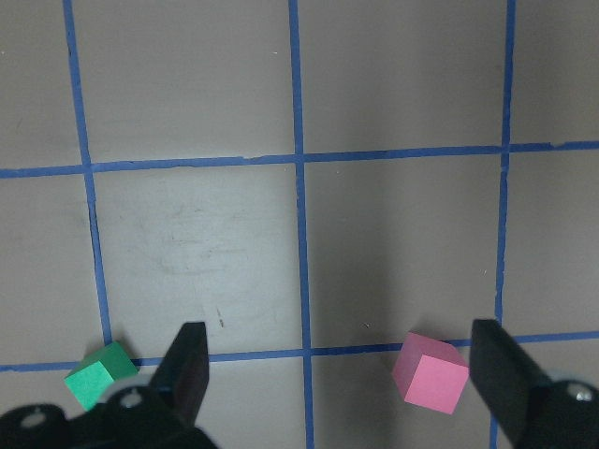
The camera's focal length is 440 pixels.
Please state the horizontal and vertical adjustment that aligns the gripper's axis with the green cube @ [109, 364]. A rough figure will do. Left by 247 millimetres, down by 193 millimetres
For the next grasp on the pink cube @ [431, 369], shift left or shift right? Right
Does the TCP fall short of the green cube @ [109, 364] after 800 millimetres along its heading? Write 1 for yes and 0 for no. 0
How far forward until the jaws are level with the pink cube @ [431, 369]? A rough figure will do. 305 millimetres
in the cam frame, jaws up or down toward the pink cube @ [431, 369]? Down
